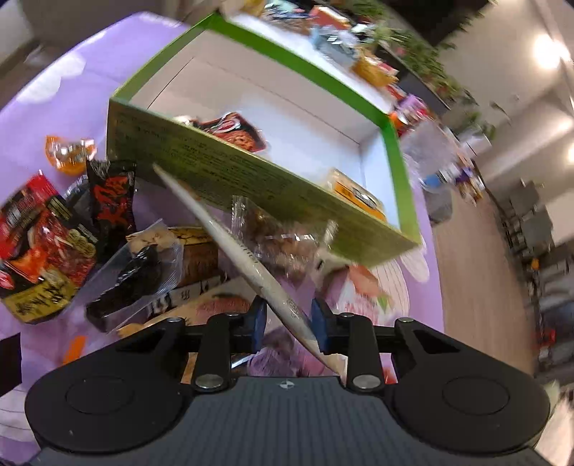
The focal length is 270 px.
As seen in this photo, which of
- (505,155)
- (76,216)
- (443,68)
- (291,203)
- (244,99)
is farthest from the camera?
(505,155)

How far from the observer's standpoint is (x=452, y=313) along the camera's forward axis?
144.4cm

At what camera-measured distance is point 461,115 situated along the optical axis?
2325 millimetres

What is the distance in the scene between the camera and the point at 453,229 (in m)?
1.91

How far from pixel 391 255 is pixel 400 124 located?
2.708 feet

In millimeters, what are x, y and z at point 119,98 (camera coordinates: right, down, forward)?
(-108, -92, 130)

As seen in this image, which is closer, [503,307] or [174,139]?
[174,139]

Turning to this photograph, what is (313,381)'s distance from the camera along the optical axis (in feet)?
0.20

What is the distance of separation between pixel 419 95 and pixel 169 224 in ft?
9.19

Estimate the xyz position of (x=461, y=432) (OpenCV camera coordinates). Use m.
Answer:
(0.036, 0.040, 0.036)

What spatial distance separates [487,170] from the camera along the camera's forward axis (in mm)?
3117

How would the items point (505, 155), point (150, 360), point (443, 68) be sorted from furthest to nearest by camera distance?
point (505, 155)
point (443, 68)
point (150, 360)

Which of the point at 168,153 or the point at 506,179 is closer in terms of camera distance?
the point at 168,153

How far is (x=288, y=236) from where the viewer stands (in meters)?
0.20

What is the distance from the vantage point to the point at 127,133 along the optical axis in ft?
0.47

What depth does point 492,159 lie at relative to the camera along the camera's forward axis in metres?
3.04

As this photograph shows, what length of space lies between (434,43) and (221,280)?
2854mm

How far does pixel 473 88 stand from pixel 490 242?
5.865 ft

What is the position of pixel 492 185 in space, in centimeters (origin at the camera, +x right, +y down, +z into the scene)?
(312.9, -85.7, 318.8)

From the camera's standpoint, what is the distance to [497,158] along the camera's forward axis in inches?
116.52

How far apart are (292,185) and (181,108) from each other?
153 mm

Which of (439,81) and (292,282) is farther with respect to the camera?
(439,81)

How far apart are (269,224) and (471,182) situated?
3.03 meters
